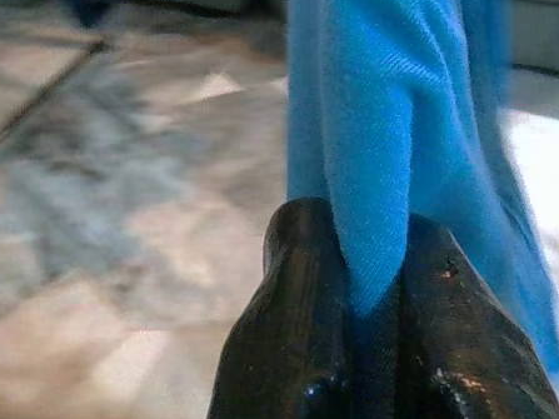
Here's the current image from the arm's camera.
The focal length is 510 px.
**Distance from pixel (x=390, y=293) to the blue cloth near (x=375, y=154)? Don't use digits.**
nineteen millimetres

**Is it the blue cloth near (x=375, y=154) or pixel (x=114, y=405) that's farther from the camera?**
pixel (x=114, y=405)

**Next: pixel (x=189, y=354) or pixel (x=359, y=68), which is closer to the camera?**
pixel (x=359, y=68)

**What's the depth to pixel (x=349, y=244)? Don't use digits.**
seventy-one millimetres

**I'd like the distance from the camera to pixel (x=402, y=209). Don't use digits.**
seventy-one millimetres

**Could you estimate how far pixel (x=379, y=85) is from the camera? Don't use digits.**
seventy-one millimetres

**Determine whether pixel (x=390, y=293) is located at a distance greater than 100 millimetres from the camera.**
no

